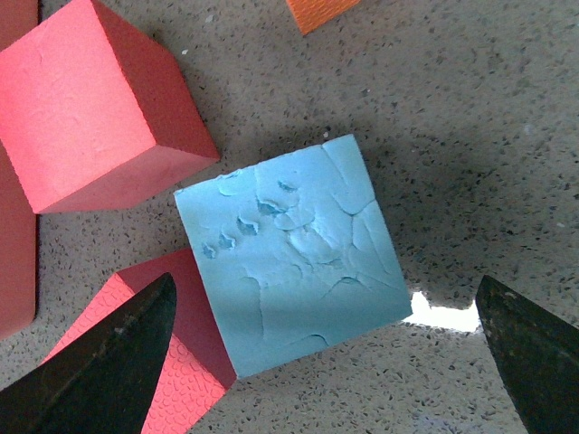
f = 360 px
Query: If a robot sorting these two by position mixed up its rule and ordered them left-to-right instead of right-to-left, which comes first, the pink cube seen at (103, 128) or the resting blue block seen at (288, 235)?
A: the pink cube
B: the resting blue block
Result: A
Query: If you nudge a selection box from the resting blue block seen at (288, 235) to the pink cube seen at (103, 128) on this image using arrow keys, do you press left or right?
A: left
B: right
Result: A
